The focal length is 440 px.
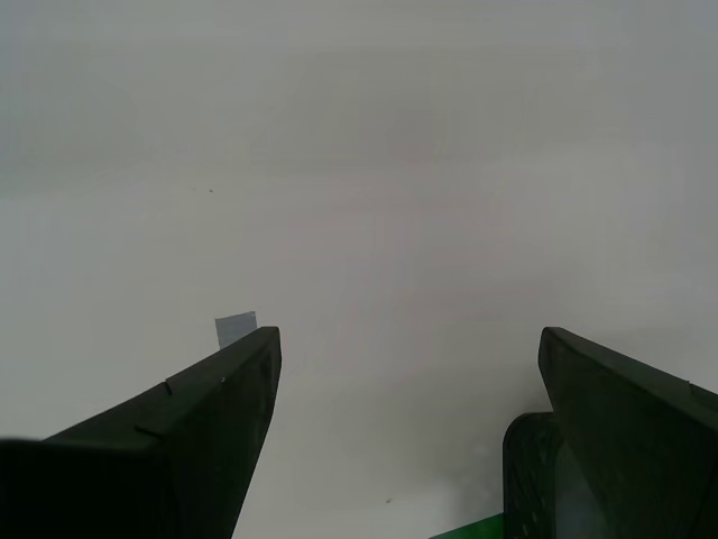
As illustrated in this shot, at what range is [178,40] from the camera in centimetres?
26.0

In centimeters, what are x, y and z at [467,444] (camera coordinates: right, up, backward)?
(6.4, -11.1, -28.5)

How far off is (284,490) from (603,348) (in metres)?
0.219

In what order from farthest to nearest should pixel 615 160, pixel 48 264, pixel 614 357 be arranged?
pixel 615 160 → pixel 48 264 → pixel 614 357

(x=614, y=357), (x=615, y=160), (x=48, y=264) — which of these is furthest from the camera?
(x=615, y=160)

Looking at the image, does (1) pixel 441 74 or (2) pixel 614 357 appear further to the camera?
(1) pixel 441 74

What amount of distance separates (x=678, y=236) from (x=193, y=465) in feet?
1.272

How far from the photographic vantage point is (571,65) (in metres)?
0.330

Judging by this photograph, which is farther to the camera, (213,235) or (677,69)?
(677,69)

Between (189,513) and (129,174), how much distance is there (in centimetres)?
23.1

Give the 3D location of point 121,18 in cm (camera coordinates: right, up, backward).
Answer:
(-14.2, 14.7, -25.2)

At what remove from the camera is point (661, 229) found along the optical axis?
33.7cm

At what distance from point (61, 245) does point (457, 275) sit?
0.758 ft

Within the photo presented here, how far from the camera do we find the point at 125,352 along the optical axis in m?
0.240

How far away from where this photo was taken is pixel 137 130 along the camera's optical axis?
250 millimetres

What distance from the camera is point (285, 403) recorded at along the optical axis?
257 mm

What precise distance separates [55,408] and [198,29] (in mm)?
228

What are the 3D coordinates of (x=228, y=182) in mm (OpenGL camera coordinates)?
(-83, 54, -260)

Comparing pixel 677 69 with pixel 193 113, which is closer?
pixel 193 113

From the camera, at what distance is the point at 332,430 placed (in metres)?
0.263

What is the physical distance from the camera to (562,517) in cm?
24.4

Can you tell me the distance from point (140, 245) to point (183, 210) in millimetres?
30

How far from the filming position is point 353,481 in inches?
10.42
